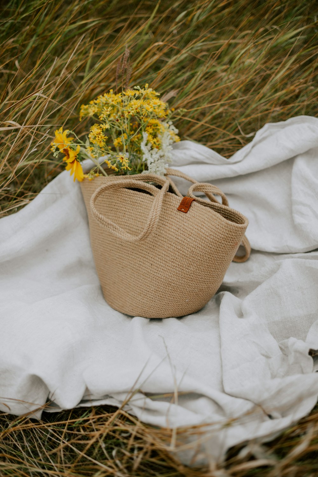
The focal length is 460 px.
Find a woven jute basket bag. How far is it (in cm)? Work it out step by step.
Pixel: (161, 242)
Endpoints: (86, 209), (226, 269)
Span in the image = sqrt((226 - 86)^2 + (269 - 209)^2) = 152 px
Real span ≈ 33.7 cm
Distance from the camera = focal length * real span / span in the image = 460 * 33.7 / 152 = 102.0 cm
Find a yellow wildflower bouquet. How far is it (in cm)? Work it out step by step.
Pixel: (120, 135)
Endpoints: (53, 155), (171, 120)
Span in the image = sqrt((171 - 53)^2 + (155 - 120)^2) = 123 px
Real span ≈ 28.5 cm
Distance from the camera = focal length * real span / span in the image = 460 * 28.5 / 123 = 106.6 cm
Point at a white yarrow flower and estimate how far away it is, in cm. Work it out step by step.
Pixel: (160, 154)
Endpoints: (150, 173), (169, 121)
Span in the image = sqrt((169 - 150)^2 + (173 - 121)^2) = 55 px
Real span ≈ 13.0 cm
Distance from the camera = focal length * real span / span in the image = 460 * 13.0 / 55 = 108.7 cm
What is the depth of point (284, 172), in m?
1.196
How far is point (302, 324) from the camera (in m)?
1.008
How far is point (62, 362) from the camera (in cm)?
90.9
